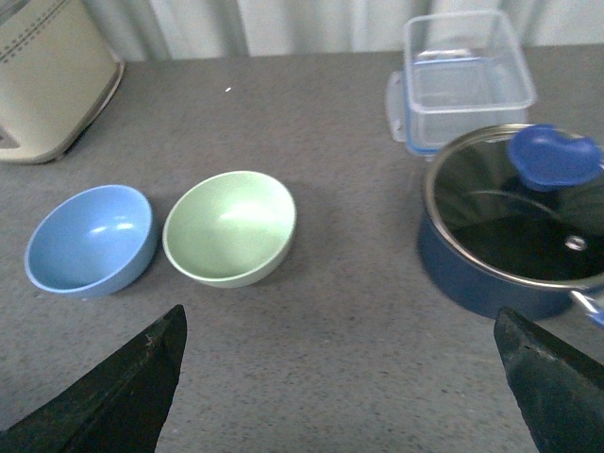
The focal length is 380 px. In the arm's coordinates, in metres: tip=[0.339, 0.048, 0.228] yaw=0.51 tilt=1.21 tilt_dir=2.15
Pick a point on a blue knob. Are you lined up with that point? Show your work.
Blue knob: at (552, 156)
Going straight down, the gripper lands: below the image
Error right in the image ≈ 0.158 m
Error up in the image ≈ 0.172 m
Image right, in the arm's axes = (cos(yaw), sin(yaw)) = (cos(0.51), sin(0.51)) = (0.873, 0.488)
Image up, in the arm's axes = (-sin(yaw), cos(yaw)) = (-0.488, 0.873)
Move = error right * image right + error up * image up = 0.158 * (0.873, 0.488) + 0.172 * (-0.488, 0.873) = (0.054, 0.227) m
Goal = tip + move = (0.339, 0.048) + (0.054, 0.227) = (0.393, 0.275) m
Distance to move = sqrt(0.054^2 + 0.227^2) = 0.233 m
Lined up (within 0.02 m)? 0.233 >= 0.02, so no
